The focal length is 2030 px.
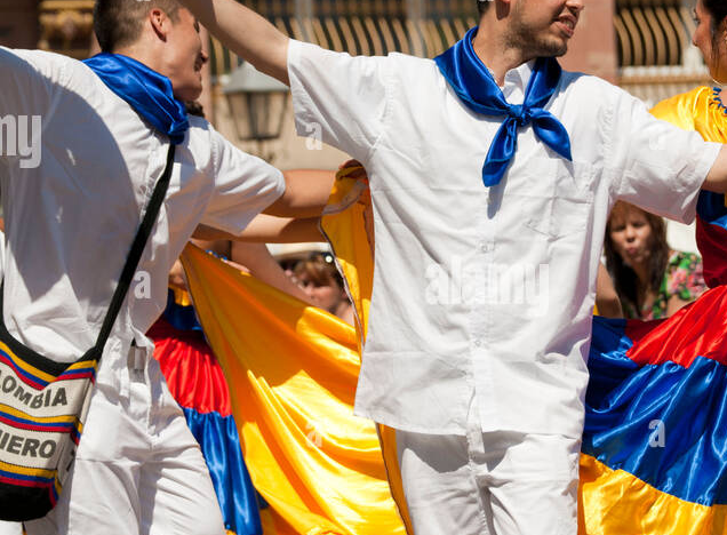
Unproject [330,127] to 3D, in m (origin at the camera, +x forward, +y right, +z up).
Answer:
(4.85, -0.08, 0.33)

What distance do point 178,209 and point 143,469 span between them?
66 centimetres

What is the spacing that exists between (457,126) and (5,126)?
3.53 feet

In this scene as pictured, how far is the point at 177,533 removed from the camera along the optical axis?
17.0ft

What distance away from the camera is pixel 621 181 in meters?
4.74

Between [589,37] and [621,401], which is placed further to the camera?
[589,37]

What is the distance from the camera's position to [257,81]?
13.5 metres

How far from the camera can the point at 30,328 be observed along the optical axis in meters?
4.95

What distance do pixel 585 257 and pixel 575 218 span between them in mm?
93

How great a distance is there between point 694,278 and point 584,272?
123 inches

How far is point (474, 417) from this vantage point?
4.53 meters

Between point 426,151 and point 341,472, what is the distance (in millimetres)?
1799

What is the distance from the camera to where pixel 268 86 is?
44.2ft

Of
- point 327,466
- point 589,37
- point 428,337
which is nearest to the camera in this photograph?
point 428,337

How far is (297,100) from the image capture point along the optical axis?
4.86 m

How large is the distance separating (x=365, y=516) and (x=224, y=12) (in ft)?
6.22

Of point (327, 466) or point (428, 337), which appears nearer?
point (428, 337)

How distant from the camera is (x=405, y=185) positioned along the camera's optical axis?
185 inches

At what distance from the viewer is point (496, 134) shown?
15.1 ft

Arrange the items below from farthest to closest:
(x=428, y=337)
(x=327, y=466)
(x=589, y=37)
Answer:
1. (x=589, y=37)
2. (x=327, y=466)
3. (x=428, y=337)

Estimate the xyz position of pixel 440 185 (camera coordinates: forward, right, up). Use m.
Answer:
(4.66, 0.18, 0.19)

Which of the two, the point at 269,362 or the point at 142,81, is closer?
the point at 142,81

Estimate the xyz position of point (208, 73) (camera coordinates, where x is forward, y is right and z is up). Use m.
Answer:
(18.49, -1.39, 1.75)
